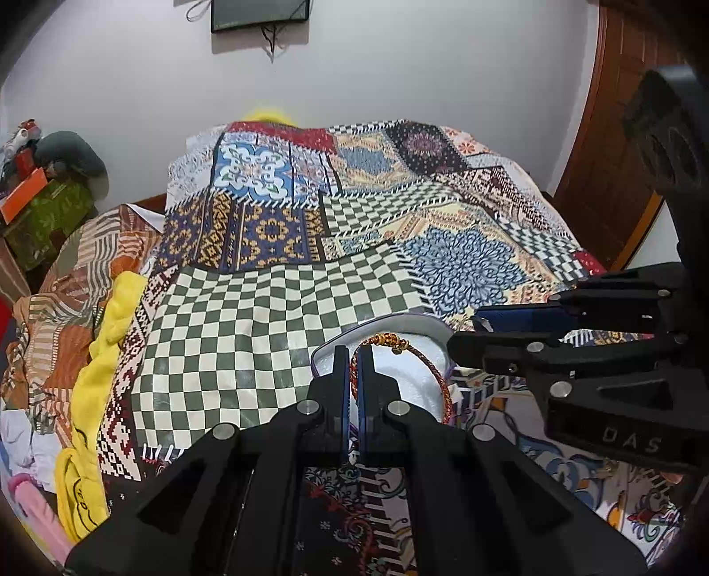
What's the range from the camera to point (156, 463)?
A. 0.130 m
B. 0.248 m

A

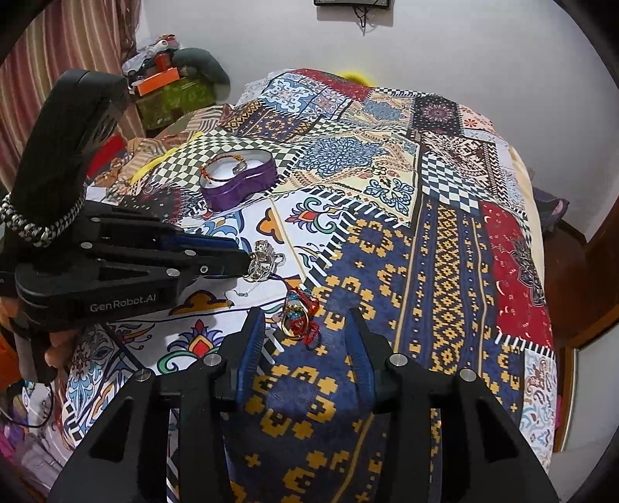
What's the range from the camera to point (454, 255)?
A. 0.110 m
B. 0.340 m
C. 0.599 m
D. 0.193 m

D

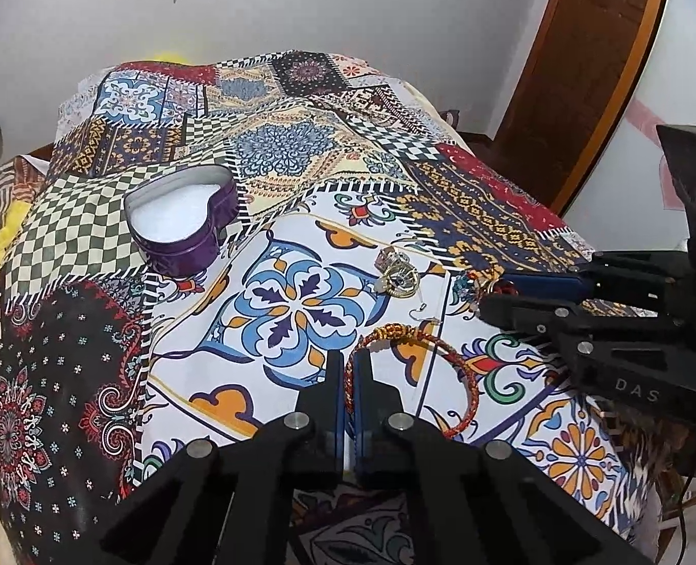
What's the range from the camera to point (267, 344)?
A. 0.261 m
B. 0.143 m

B

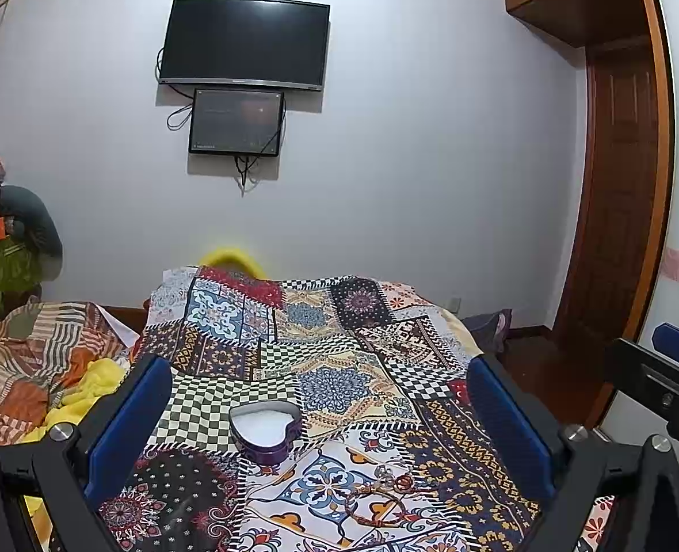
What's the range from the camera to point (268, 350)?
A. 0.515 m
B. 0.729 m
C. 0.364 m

B

